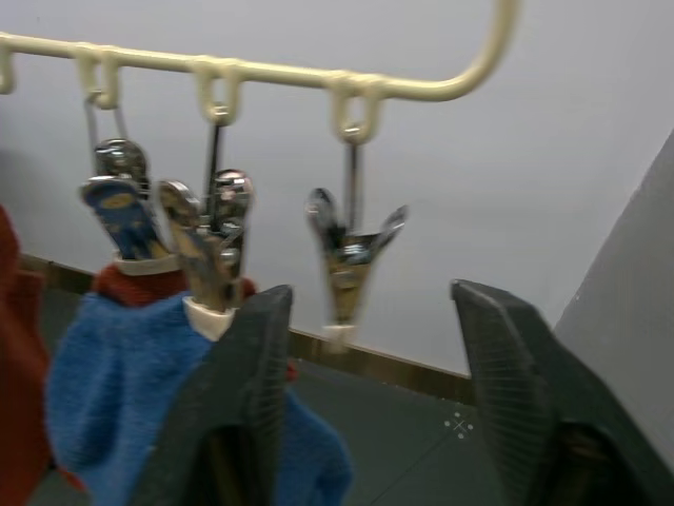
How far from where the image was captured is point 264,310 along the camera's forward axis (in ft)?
0.267

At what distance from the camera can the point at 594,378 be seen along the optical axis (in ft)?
0.218

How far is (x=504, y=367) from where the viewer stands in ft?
0.242

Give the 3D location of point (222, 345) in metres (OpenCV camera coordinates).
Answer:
(-0.021, 0.017, 0.073)

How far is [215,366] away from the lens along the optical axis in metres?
0.068

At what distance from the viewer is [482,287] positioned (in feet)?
0.322

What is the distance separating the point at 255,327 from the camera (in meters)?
0.077

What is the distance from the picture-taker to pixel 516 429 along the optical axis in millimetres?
69

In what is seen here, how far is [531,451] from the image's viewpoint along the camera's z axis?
2.59 inches

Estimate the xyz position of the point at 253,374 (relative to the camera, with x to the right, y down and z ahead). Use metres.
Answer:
(-0.014, 0.020, 0.066)

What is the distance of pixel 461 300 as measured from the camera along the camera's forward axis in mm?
99

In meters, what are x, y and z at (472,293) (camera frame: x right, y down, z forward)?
(0.031, 0.009, 0.094)
